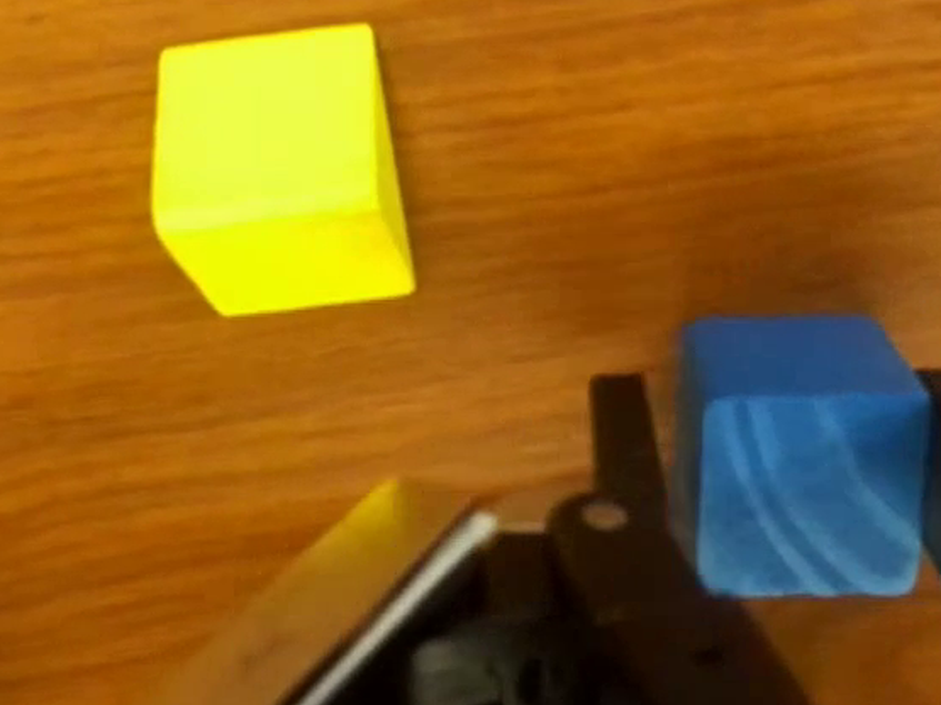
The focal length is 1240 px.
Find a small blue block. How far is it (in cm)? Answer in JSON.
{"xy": [801, 470], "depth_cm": 15.9}
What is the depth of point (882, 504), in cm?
16.1
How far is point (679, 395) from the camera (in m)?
0.180
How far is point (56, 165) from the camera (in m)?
0.176
